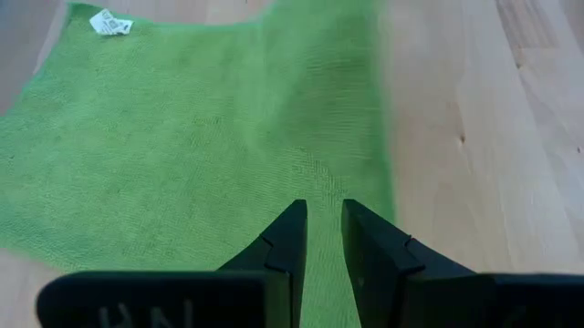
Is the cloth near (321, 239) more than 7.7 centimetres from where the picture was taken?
Yes.

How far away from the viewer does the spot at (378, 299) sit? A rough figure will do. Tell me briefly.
The camera is 7 centimetres from the spot at (378, 299).

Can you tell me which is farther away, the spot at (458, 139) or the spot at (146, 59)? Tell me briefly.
the spot at (146, 59)

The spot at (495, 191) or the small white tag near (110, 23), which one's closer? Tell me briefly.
The nearer one is the spot at (495, 191).

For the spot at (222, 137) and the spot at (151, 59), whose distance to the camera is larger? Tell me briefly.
The spot at (151, 59) is farther.

